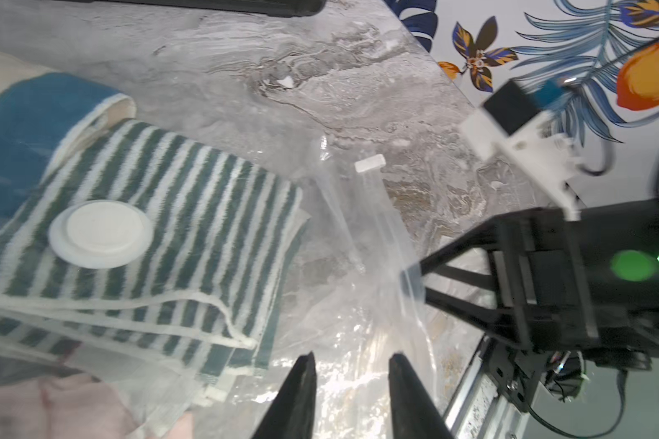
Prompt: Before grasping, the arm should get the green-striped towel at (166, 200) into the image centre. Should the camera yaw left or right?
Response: left

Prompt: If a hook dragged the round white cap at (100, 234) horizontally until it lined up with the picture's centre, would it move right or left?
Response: right

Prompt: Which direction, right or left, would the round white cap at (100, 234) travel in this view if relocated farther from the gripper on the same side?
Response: left

